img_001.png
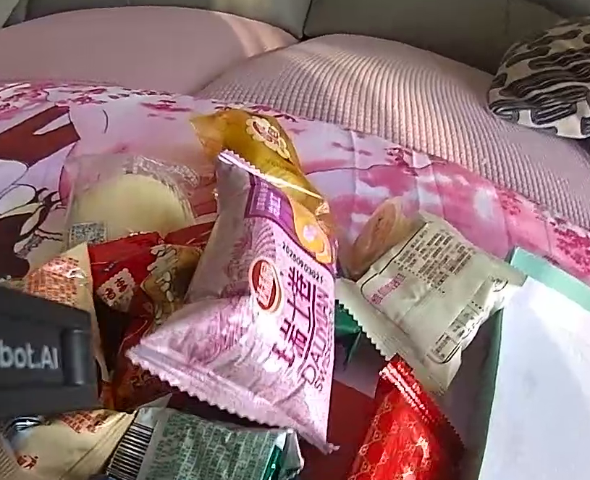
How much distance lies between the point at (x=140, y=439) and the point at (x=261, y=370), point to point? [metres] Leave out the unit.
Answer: 0.04
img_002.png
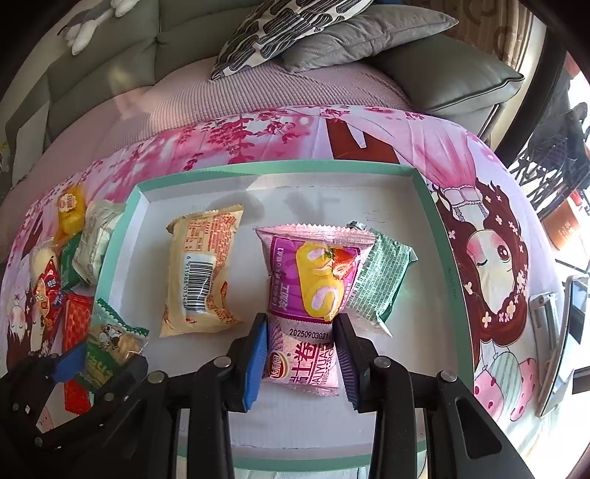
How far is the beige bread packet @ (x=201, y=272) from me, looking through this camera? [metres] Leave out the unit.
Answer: 0.13
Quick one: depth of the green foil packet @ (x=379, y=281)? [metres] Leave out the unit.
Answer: 0.14
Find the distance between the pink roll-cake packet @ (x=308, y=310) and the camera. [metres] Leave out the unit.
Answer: 0.10
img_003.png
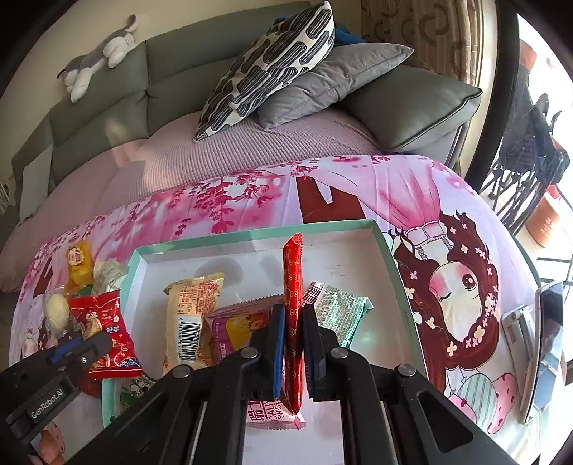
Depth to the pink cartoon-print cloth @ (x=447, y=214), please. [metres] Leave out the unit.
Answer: 0.25
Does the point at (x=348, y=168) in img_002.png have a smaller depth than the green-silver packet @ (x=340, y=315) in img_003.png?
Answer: No.
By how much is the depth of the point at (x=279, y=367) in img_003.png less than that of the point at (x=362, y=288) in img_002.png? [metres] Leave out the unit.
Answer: 0.06
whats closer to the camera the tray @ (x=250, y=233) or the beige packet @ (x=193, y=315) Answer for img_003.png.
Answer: beige packet
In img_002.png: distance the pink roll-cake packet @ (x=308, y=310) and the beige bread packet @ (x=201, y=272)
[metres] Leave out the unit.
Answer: 0.07
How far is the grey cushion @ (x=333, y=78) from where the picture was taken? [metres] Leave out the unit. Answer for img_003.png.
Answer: 0.36
